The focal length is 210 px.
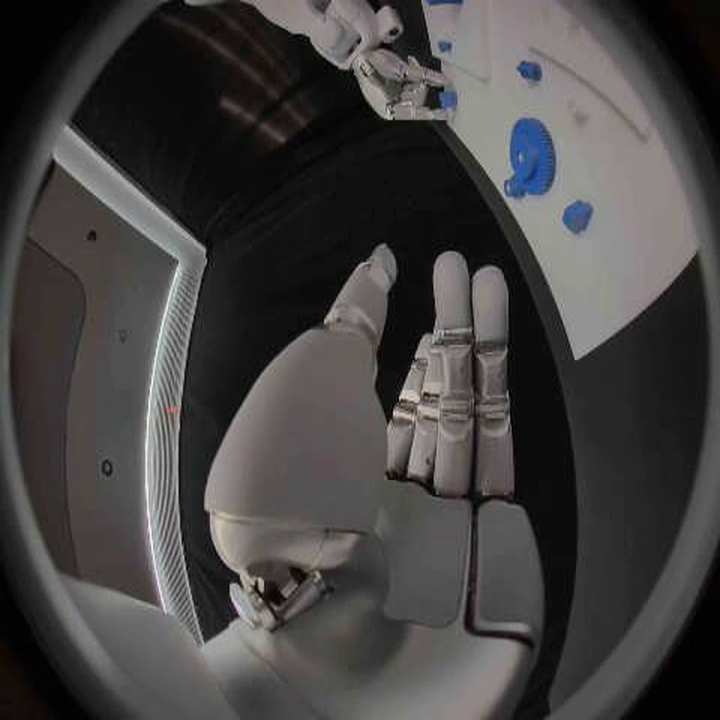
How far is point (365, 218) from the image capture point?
85.2cm

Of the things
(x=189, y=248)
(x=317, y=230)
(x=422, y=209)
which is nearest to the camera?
(x=422, y=209)

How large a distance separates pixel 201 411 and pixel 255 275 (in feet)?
2.383

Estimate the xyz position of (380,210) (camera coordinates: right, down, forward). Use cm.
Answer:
(7.5, -54.0, 83.4)

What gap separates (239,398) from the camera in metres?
0.866

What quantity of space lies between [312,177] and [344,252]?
0.693 metres

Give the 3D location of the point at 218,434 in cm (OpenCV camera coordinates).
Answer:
(-75.4, 31.3, 87.2)

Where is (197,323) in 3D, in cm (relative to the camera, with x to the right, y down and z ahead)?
(-125.9, -21.7, 123.1)

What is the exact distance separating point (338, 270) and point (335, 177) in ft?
1.973

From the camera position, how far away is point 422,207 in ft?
2.441

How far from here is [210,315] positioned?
116.5 cm

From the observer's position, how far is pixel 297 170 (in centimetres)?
122.2

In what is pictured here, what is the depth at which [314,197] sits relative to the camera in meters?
1.043

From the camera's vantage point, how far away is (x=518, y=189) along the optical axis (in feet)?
0.511

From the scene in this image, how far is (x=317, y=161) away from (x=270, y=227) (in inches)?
20.41

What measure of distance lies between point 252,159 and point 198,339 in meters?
1.117

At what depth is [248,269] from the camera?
3.642ft

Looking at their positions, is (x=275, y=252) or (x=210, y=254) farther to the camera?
(x=210, y=254)

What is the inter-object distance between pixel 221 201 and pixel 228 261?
0.524 m

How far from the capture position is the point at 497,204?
0.230m

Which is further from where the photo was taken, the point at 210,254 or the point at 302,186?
the point at 210,254

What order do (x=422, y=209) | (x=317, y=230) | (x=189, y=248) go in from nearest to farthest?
(x=422, y=209) → (x=317, y=230) → (x=189, y=248)

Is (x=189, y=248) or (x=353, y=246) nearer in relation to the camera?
(x=353, y=246)
